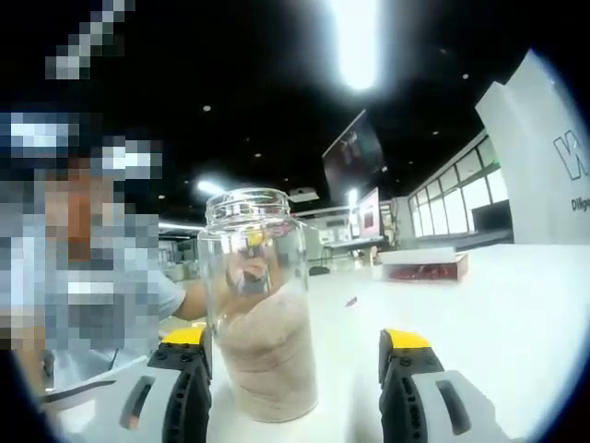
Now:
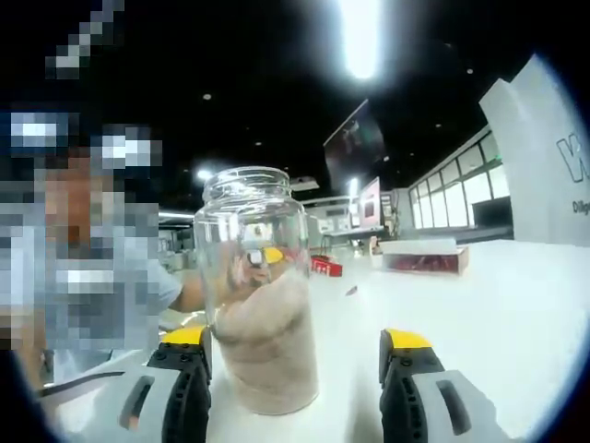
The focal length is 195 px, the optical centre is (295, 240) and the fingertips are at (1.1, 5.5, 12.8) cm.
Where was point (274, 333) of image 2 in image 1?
[275, 344]
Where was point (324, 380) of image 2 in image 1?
[323, 389]
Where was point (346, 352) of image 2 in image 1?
[345, 361]
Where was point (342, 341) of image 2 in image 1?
[342, 350]
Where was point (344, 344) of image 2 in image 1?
[344, 354]
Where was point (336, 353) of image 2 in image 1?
[336, 363]
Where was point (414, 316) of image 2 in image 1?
[413, 324]
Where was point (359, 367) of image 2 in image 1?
[357, 376]
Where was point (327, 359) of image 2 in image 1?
[327, 368]
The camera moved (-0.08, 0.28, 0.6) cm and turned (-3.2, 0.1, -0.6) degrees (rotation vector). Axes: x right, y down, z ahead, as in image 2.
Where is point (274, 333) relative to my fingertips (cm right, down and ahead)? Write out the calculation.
Same point in image 1: (275, 344)
Lens distortion: too large to triangulate
Estimated depth ≈ 10.0 cm
Right of the camera ≈ -1.1 cm
Down from the camera ≈ 5.2 cm
Offset = (right, down, depth) − fingertips = (-1.1, 5.2, 10.0) − (1.1, 5.5, 12.8) = (-2.2, -0.3, -2.8) cm
Between the fingers? maybe
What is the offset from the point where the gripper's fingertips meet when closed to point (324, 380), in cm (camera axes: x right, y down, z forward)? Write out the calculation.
Same point in image 1: (323, 389)
Lens distortion: too large to triangulate
Estimated depth ≈ 13.7 cm
Right of the camera ≈ 2.5 cm
Down from the camera ≈ 12.3 cm
Offset = (right, down, depth) − fingertips = (2.5, 12.3, 13.7) − (1.1, 5.5, 12.8) = (1.4, 6.8, 0.9) cm
Between the fingers? no
